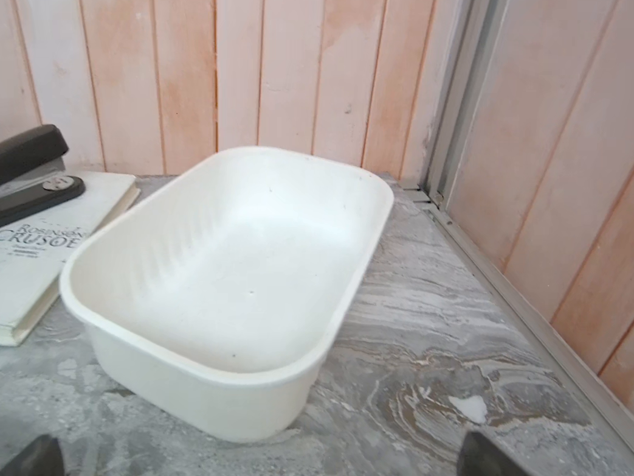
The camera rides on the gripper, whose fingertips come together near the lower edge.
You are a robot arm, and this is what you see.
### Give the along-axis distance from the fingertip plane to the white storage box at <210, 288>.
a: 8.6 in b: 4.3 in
a: 8.6 in

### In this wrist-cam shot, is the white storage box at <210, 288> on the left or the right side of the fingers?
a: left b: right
a: left

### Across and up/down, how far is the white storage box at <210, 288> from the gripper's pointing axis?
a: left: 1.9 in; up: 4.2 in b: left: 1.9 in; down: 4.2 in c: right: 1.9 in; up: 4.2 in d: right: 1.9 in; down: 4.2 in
b: left: 1.9 in; down: 4.2 in

